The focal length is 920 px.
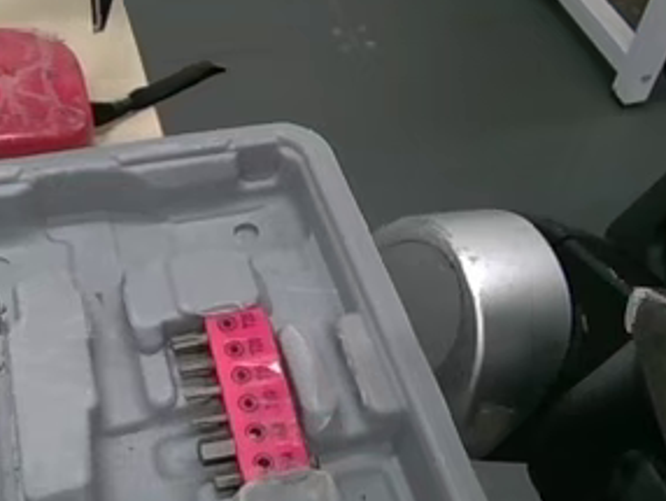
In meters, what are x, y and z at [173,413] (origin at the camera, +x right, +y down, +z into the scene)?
(-0.039, 0.040, 0.224)

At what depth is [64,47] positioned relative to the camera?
0.292 meters

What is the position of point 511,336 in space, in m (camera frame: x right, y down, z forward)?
(0.060, 0.030, 0.324)

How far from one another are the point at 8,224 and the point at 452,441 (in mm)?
134

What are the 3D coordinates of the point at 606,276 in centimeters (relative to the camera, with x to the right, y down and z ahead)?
(9.3, 0.9, 32.8)

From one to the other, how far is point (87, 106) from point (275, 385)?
0.376ft

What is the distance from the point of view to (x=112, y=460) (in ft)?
0.701

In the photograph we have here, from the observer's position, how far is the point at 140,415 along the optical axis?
0.727 feet

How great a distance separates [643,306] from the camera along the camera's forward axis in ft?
0.339

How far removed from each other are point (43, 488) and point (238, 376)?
0.053 metres

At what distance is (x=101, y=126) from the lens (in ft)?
0.970

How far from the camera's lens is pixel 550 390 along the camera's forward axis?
1.093ft

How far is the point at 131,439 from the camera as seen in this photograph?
0.714ft

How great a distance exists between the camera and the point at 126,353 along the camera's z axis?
0.231 meters

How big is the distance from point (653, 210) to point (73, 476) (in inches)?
17.44

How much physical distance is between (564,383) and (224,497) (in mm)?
158

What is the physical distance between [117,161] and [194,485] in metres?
0.097

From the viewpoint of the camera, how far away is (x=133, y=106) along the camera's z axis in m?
0.299
